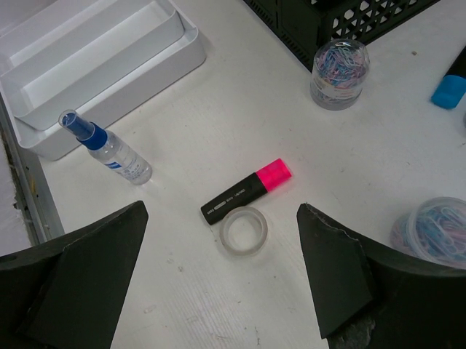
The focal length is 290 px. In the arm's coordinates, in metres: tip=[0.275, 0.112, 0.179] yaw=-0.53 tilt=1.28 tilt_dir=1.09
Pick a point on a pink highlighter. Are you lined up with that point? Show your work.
Pink highlighter: at (247, 190)
Where the gripper would land if it went straight down: (250, 252)
Gap right in the image ≈ -0.002 m
Gap up in the image ≈ 0.063 m
Image right, in the arm's axes = (cos(yaw), sin(yaw)) = (cos(-0.53), sin(-0.53)) = (0.863, -0.506)
Image up, in the arm's axes = (-sin(yaw), cos(yaw)) = (0.506, 0.863)
Move = gap right · image right + gap up · image up = -0.002 · (0.863, -0.506) + 0.063 · (0.506, 0.863) = (0.030, 0.055) m
New position = tip + move = (0.275, 0.112) + (0.030, 0.055) = (0.305, 0.167) m
Length of the move = √(0.030² + 0.055²) = 0.063 m
Lined up (within 0.02 m)? 0.063 ≥ 0.02, so no
